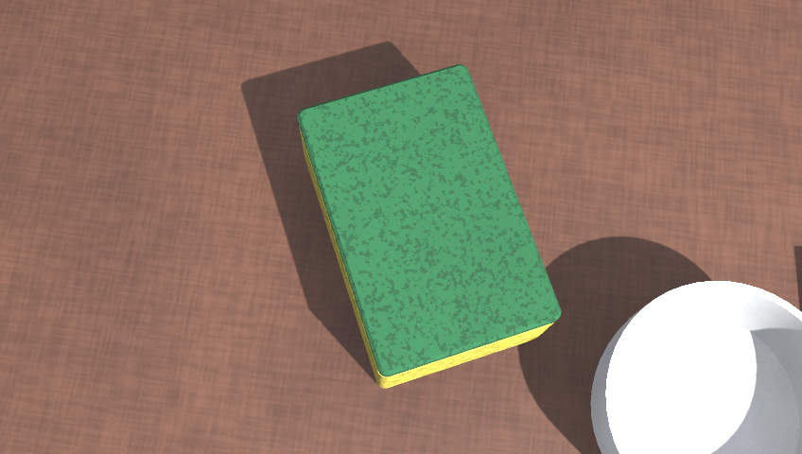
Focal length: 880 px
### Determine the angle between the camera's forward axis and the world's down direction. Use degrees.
17°

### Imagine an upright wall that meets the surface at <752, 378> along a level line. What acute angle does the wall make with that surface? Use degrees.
90°

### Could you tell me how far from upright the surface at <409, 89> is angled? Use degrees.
90°

